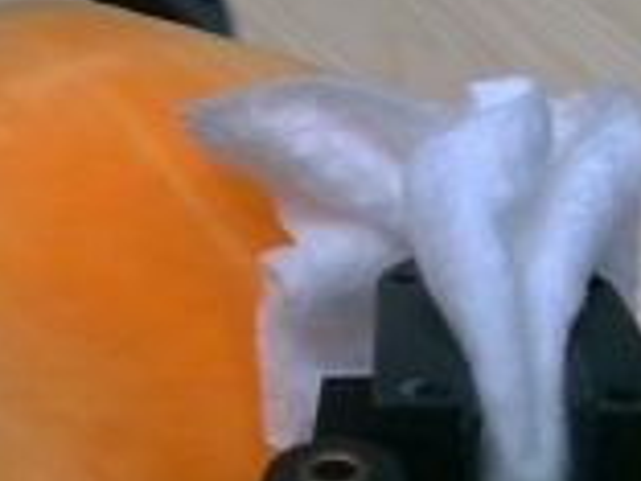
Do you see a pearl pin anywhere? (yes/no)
No
Locate the crumpled white wipe and estimate the distance from the camera (millimetres).
<495, 211>, 91 mm
